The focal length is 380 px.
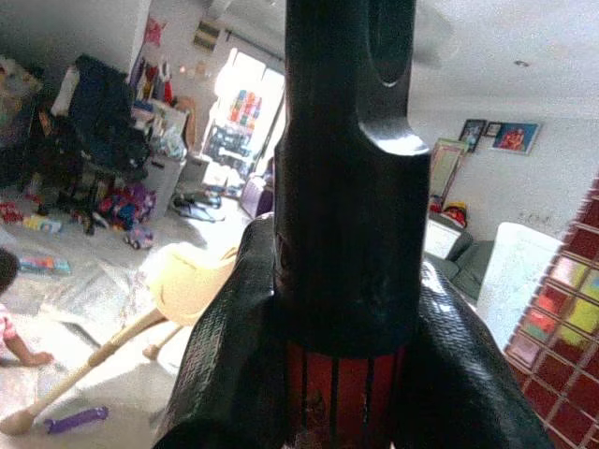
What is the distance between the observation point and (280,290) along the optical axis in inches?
2.37

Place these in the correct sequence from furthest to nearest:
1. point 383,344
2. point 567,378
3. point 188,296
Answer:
point 188,296, point 567,378, point 383,344

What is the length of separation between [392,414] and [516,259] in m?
0.949

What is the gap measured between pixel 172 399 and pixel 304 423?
22 millimetres

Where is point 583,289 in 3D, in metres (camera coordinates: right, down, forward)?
(0.427, 0.098, 0.576)

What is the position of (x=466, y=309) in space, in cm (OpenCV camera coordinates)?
(2.7, 1.4, 6.3)

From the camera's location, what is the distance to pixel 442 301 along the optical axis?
6.3cm

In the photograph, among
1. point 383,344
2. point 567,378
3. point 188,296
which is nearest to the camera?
point 383,344

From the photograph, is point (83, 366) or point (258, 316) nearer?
point (258, 316)

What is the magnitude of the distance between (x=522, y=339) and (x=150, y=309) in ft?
2.651

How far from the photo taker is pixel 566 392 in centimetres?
55.6

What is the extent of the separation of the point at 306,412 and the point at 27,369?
1469mm

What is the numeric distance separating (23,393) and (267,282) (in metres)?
1.394

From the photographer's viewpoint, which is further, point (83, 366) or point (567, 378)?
point (83, 366)

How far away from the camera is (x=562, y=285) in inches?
23.74

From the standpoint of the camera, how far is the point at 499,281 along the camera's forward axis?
2.937ft

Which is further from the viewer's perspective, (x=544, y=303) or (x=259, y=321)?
(x=544, y=303)

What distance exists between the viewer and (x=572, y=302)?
0.584 meters

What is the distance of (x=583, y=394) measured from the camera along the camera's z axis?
53.9 cm

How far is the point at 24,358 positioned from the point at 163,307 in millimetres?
652

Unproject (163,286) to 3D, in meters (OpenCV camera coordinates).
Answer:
(-0.338, 0.149, 0.912)

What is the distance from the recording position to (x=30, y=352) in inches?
48.57

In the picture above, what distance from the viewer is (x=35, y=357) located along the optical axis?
1.226m
